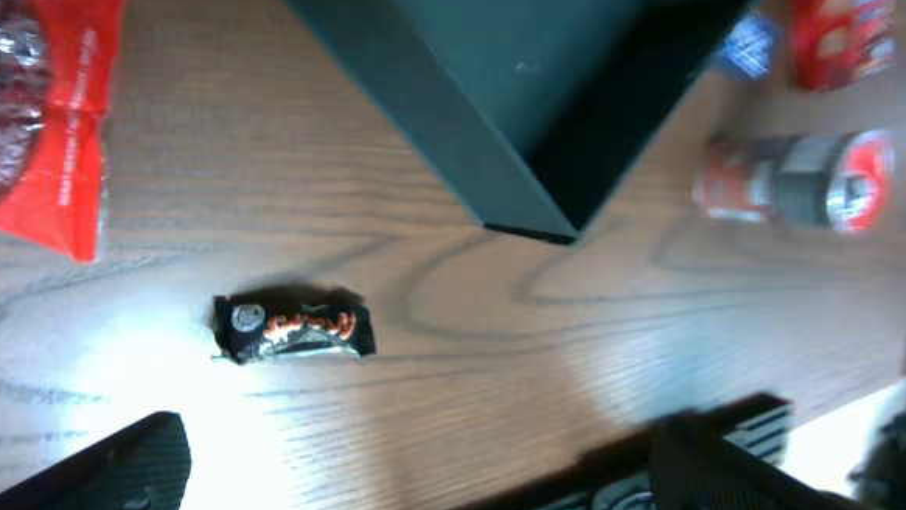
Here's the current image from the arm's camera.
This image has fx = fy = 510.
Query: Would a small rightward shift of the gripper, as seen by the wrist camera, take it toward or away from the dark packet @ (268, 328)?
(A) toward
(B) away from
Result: B
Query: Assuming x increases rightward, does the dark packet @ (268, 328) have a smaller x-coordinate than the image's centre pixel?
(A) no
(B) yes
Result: B
